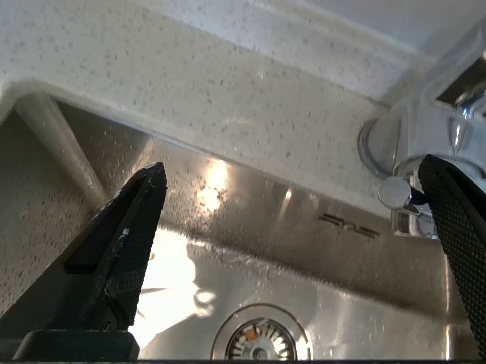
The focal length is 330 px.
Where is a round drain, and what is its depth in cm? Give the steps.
Location: (261, 335)
Endpoints: (218, 331), (304, 333)
Span in the image = sqrt((304 - 218)**2 + (333 - 331)**2) = 86 px
Real span ~ 10.4 cm
Depth = focal length * real span / span in the image = 330 * 10.4 / 86 = 39.9 cm
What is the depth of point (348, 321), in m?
0.419
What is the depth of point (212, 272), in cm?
40.6
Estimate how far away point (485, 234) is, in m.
0.083
